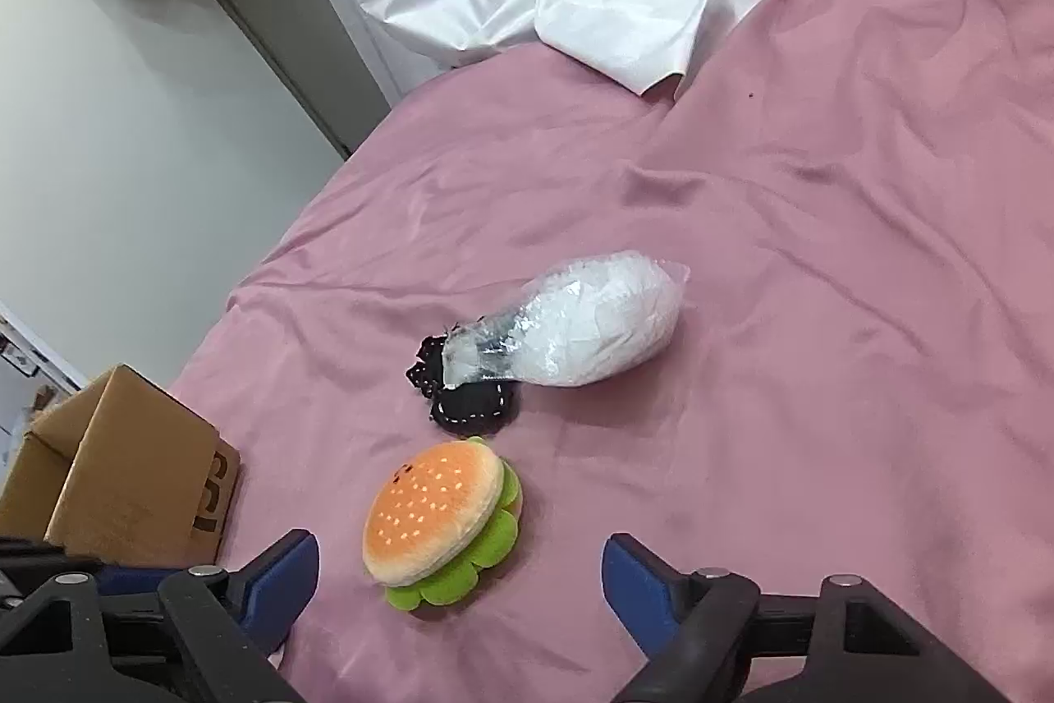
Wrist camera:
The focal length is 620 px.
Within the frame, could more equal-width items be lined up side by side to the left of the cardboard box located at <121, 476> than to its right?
No.
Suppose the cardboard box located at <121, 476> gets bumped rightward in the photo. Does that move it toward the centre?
Yes.
